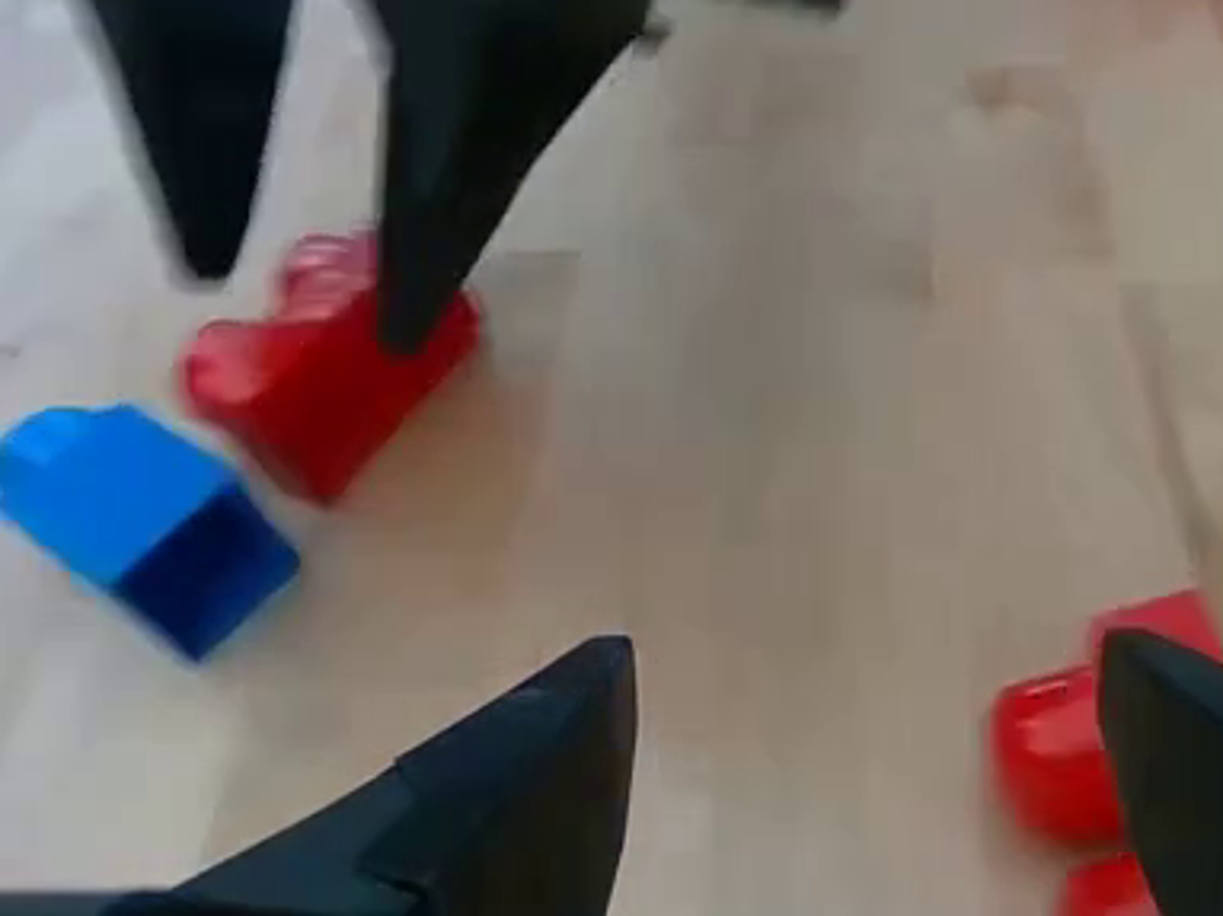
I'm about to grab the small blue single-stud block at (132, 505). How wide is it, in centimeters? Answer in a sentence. The small blue single-stud block at (132, 505) is roughly 3.1 centimeters across.
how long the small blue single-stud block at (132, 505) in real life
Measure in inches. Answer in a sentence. The true length of the small blue single-stud block at (132, 505), not its pixel size, is 2.4 inches.
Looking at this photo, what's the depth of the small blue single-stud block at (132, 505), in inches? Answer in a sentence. In camera coordinates, the small blue single-stud block at (132, 505) has a depth of 7.7 inches.
